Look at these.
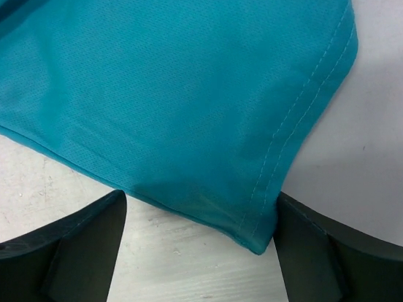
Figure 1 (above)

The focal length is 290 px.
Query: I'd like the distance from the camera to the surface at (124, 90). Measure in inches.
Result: 6.0
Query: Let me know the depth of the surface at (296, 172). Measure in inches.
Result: 5.6
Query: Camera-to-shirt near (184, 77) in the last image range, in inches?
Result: 5.7
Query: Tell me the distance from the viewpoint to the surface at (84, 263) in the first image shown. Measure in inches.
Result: 3.8
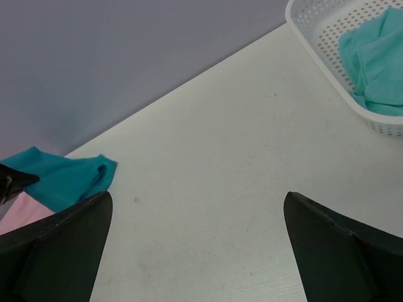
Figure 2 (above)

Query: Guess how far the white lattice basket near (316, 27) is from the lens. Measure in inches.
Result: 22.4
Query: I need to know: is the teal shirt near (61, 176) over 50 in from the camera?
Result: no
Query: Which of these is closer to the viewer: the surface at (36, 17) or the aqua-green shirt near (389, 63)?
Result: aqua-green shirt near (389, 63)
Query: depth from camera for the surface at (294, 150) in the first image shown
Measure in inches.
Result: 5.5
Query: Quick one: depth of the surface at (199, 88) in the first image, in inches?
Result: 5.6
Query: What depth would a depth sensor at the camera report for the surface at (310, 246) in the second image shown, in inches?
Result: 4.4
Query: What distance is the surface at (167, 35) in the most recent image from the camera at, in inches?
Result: 24.1
